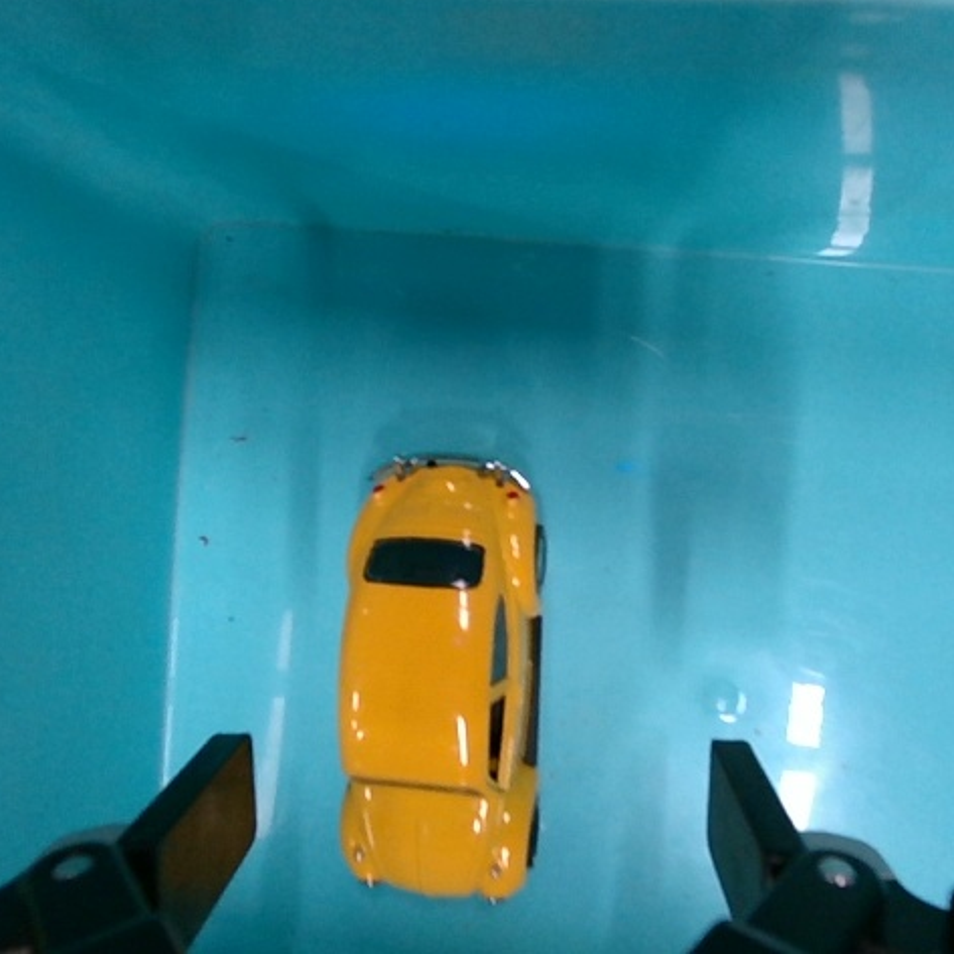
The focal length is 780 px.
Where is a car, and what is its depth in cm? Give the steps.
Pixel: (442, 682)
Edges: (435, 897), (445, 461)
Span in the image = sqrt((445 - 435)^2 + (897 - 461)^2) = 436 px
True span: about 9.8 cm
Distance from the camera = focal length * true span / span in the image = 780 * 9.8 / 436 = 17.5 cm
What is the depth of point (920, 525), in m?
0.187
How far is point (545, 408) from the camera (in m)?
0.199
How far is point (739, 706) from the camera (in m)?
0.196
